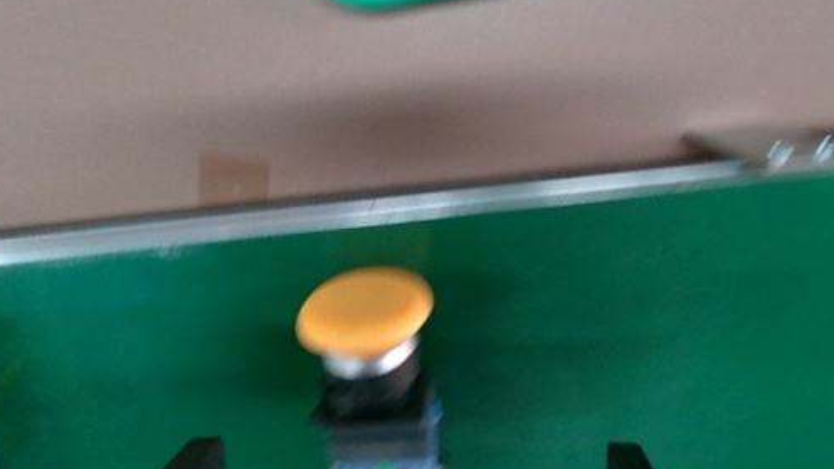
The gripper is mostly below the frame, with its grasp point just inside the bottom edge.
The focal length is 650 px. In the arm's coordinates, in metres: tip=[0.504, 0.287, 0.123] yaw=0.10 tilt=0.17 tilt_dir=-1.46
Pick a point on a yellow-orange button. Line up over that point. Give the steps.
Yellow-orange button: pixel (365, 311)
Going straight down, the gripper lands at: (430, 355)
Error right in the image ≈ -0.018 m
Error up in the image ≈ 0.023 m
Image right, in the arm's axes = (cos(yaw), sin(yaw)) = (cos(0.10), sin(0.10)) = (0.995, 0.100)
Image up, in the arm's axes = (-sin(yaw), cos(yaw)) = (-0.100, 0.995)
Move = error right × image right + error up × image up = -0.018 × (0.995, 0.100) + 0.023 × (-0.100, 0.995) = (-0.020, 0.021) m
Goal = tip + move = (0.504, 0.287) + (-0.020, 0.021) = (0.484, 0.308) m
Length of the move = √((-0.020)² + 0.021²) = 0.029 m
Lined up before moving (within 0.02 m)? 0.029 ≥ 0.02, so no
